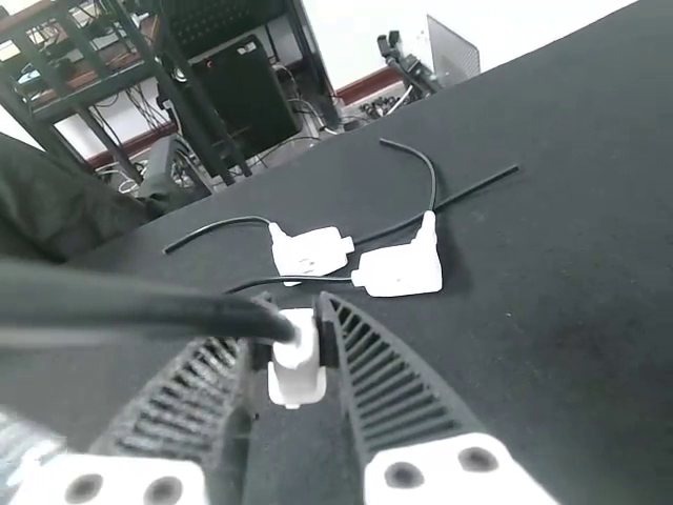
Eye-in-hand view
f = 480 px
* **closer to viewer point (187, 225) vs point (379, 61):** point (187, 225)
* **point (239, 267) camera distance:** 0.380 metres
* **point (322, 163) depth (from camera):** 0.429 metres
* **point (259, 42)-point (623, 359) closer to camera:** point (623, 359)
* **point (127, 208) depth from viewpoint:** 0.499 metres
